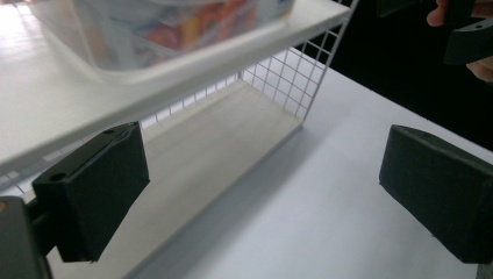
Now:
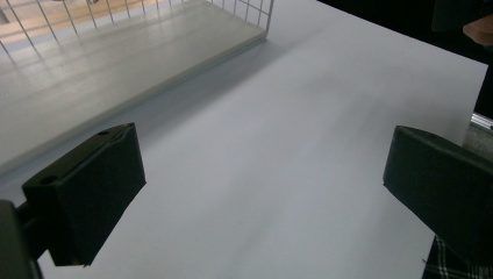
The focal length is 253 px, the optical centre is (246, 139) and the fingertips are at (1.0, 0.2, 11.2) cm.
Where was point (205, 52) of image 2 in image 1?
[255, 151]
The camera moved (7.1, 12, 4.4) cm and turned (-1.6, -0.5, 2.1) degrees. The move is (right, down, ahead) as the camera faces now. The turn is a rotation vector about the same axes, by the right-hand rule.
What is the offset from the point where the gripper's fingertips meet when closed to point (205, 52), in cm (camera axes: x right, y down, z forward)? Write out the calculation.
Same point in image 1: (255, 151)
Lens distortion: small
Without the rotation = (255, 151) rotated by (1.6, 0.5, -2.1) degrees = (258, 144)
Shift in y = 144 - 52 = 92 px
Pixels from centre = 144 - 139 = 5 px
Depth = (focal length * move down - pixels from centre * move ahead) / shift = (253 * 12 - 5 * 4.4) / 92 = (3036 - 22) / 92 = 3014 / 92 = 32.8 cm
Right of the camera = (x - centre x) * depth / focal length = (205 - 246) * 32.8 / 253 = -5.3 cm
Down from the camera = (y - centre y) * depth / focal length = (52 - 139) * 32.8 / 253 = -11.3 cm
Offset = (right, down, depth) - fingertips = (-5.3, -11.3, 32.8) - (1.0, 0.2, 11.2) = (-6.3, -11.5, 21.6) cm
Would the fingertips close on that exact spot? no
